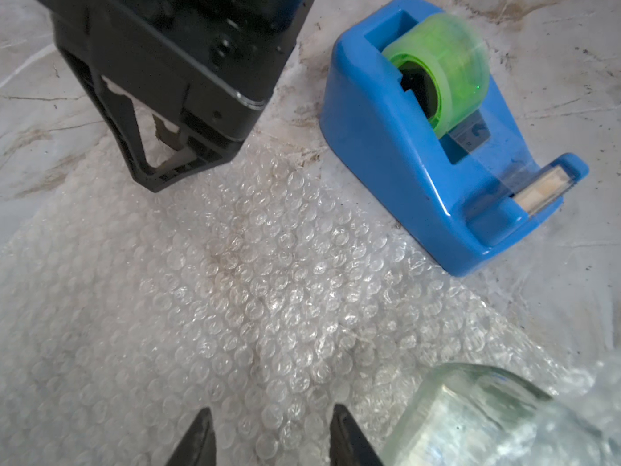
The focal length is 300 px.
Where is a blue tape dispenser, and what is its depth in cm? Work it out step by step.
Location: (464, 187)
Endpoints: (343, 34), (529, 232)
Size in the image = sqrt((529 - 343)^2 + (232 - 34)^2) = 272 px
True size ≈ 11.2 cm
Depth = focal length * true size / size in the image = 300 * 11.2 / 272 = 12.4 cm
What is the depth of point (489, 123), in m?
0.132
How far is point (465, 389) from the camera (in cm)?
13.3
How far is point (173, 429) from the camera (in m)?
0.141
